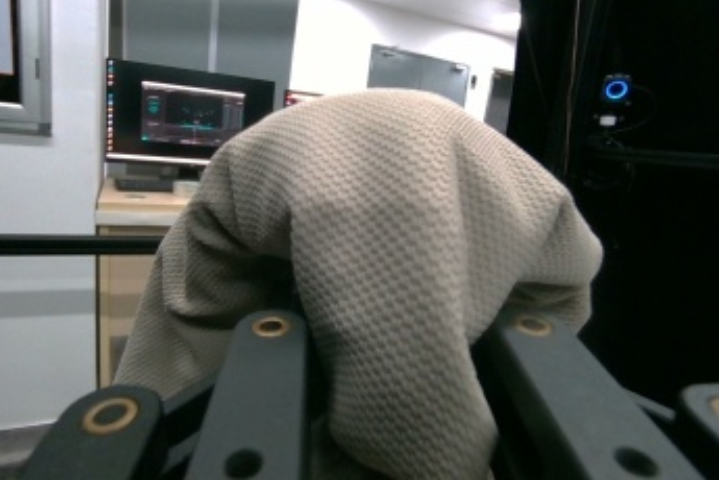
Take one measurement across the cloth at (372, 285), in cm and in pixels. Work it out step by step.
Physical size ≈ 5.7 cm
Endpoints: (329, 411), (437, 97)
Size in the image = √((437 − 329)² + (411 − 97)²) = 332 px
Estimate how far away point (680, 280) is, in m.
1.338
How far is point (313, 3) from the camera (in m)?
4.677
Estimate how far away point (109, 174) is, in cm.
168.2
